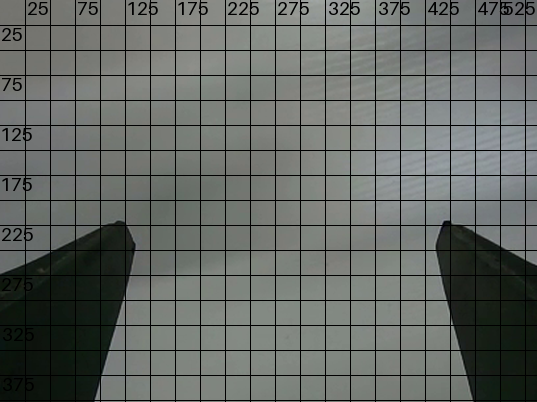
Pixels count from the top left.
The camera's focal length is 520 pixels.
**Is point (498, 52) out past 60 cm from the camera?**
no

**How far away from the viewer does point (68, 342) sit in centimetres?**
11.7 cm

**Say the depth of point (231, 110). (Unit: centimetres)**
25.3 cm

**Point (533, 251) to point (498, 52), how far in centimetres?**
12.7 cm

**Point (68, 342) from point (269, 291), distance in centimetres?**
18.6 cm

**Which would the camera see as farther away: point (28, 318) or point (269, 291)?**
point (269, 291)

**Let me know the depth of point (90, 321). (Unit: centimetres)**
12.8 cm

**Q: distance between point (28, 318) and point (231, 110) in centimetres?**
16.8 cm

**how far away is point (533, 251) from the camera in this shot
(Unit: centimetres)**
30.7 cm

